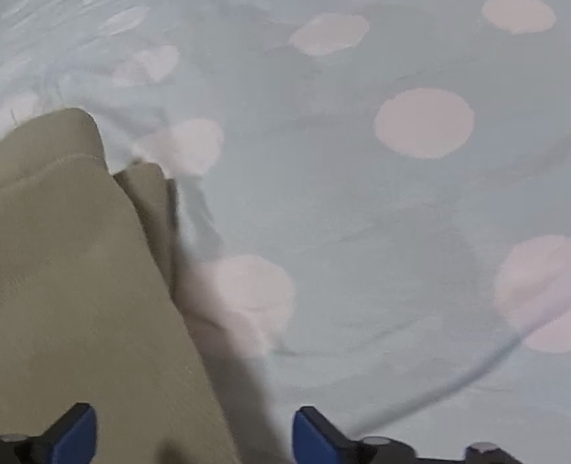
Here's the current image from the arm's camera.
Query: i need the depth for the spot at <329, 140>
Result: 34 centimetres
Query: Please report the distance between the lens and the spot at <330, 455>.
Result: 10 centimetres
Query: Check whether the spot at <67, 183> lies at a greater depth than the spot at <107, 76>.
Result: nope
